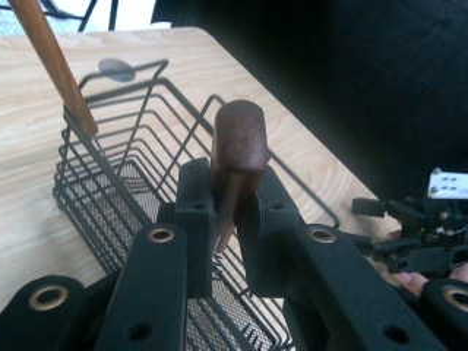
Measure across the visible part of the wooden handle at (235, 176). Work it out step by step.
Physical size ≈ 1.3 cm
Edge pixels: (211, 176), (262, 176)
Apparent size = 262 − 211 = 51 px
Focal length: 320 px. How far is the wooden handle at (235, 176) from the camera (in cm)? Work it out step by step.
Depth = focal length × physical size ÷ apparent size = 320 × 1.3 ÷ 51 = 8.2 cm
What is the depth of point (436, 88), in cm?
102.1
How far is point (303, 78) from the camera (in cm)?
134.6
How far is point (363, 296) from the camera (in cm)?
5.4
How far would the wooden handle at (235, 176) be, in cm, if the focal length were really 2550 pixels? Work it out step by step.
Depth = focal length × physical size ÷ apparent size = 2550 × 1.3 ÷ 51 = 65.0 cm
